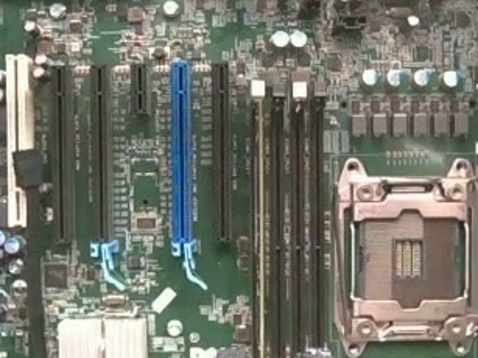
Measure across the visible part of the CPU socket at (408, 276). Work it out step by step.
Real size: about 8.3 cm
Endpoints: (408, 178), (408, 340)
Apparent size = 340 - 178 = 162 px
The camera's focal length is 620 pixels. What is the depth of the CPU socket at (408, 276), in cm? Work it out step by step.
Depth = focal length * real size / apparent size = 620 * 8.3 / 162 = 31.8 cm
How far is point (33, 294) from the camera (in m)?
0.31
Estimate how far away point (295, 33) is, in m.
0.31
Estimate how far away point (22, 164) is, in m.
0.29
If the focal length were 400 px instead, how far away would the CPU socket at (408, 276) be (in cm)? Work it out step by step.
Depth = focal length * real size / apparent size = 400 * 8.3 / 162 = 20.5 cm
